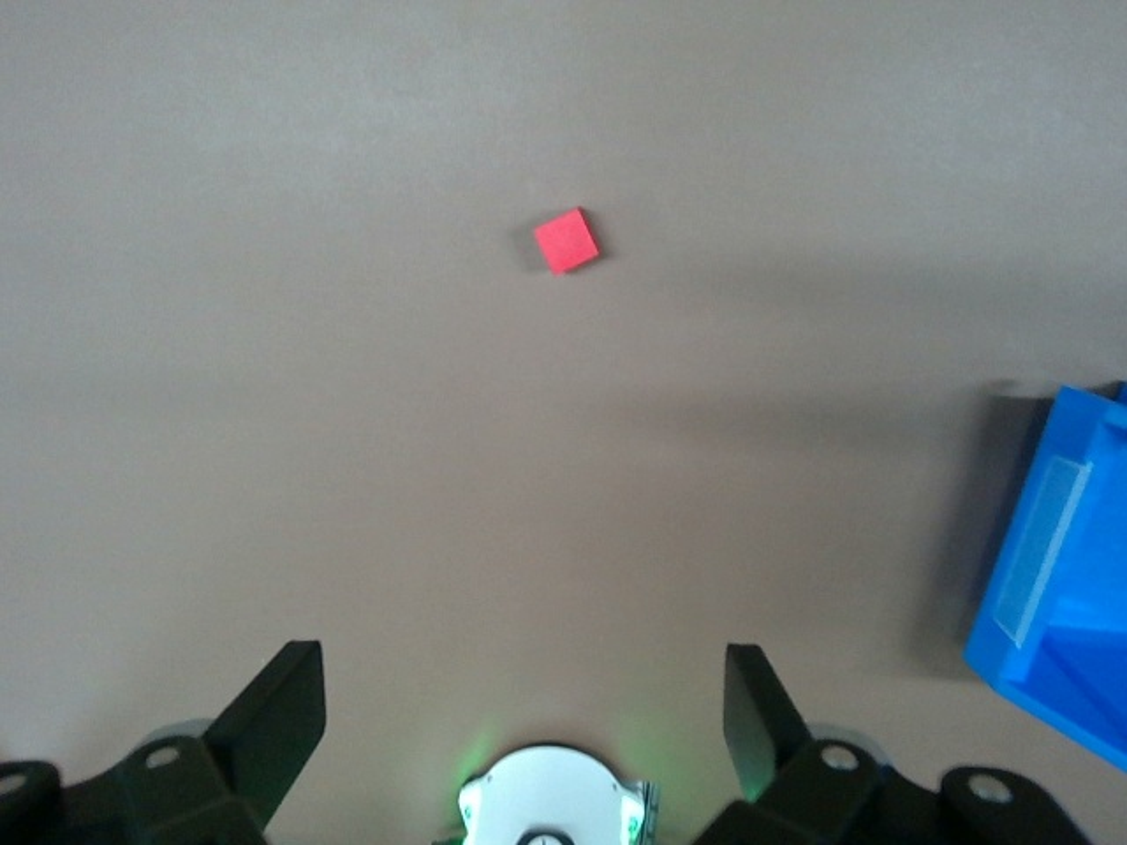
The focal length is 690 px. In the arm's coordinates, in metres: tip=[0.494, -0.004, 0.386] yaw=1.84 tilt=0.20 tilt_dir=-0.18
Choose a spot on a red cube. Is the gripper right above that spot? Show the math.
Red cube: at (566, 238)
Going straight down, the gripper lands at: (597, 380)
Gap right in the image ≈ -0.020 m
Gap up in the image ≈ 0.107 m
Image right, in the arm's axes = (cos(yaw), sin(yaw)) = (cos(1.84), sin(1.84)) = (-0.266, 0.964)
Image up, in the arm's axes = (-sin(yaw), cos(yaw)) = (-0.964, -0.266)
Move = gap right * image right + gap up * image up = -0.020 * (-0.266, 0.964) + 0.107 * (-0.964, -0.266) = (-0.098, -0.048) m
New position = tip + move = (0.494, -0.004) + (-0.098, -0.048) = (0.396, -0.052) m
Length of the move = sqrt((-0.098)^2 + (-0.048)^2) = 0.109 m
Lined up (within 0.02 m)? 0.109 >= 0.02, so no
